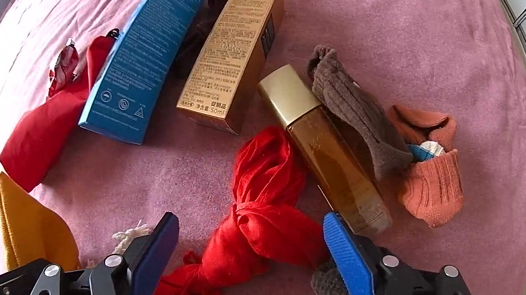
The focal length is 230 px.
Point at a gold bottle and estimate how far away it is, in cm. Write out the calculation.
Location: (349, 192)
Opposite edges: (307, 164), (344, 141)
Size in pixels = √((344 − 307)² + (164 − 141)²) = 44 px
Physical size ≈ 2.6 cm
Distance = focal length × physical size ÷ size in pixels = 230 × 2.6 ÷ 44 = 13.6 cm
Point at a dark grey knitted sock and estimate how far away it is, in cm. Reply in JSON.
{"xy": [356, 106], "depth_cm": 10.8}
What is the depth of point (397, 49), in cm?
15.8
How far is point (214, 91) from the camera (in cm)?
13.8
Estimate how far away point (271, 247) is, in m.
0.113
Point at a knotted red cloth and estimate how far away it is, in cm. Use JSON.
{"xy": [263, 228], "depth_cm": 11.5}
